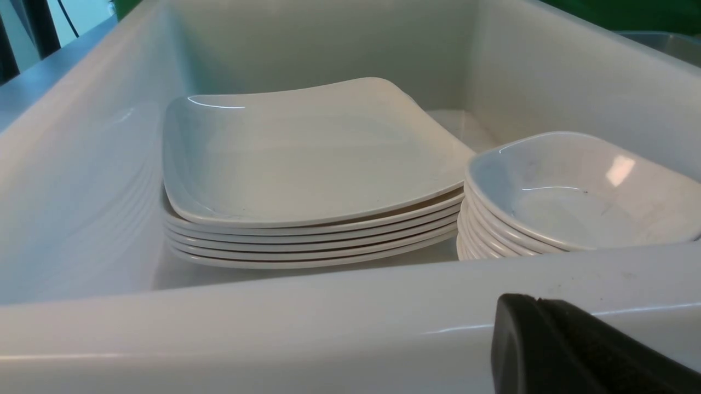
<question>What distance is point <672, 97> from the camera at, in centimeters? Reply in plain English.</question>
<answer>From the lens, point <672, 97> is about 31.4 centimeters away.</answer>
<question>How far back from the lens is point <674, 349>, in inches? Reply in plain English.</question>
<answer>From where the picture was taken, point <674, 349> is about 5.3 inches away.</answer>
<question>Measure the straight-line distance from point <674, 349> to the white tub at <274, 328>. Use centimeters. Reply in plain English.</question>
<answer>Measured point to point, point <674, 349> and the white tub at <274, 328> are 10.9 centimeters apart.</answer>
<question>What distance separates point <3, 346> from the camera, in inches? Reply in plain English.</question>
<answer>Seen from the camera, point <3, 346> lies at a depth of 4.9 inches.</answer>
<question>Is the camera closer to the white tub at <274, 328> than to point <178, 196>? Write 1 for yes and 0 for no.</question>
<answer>1</answer>
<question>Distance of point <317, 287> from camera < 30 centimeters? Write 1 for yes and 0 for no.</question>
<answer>1</answer>
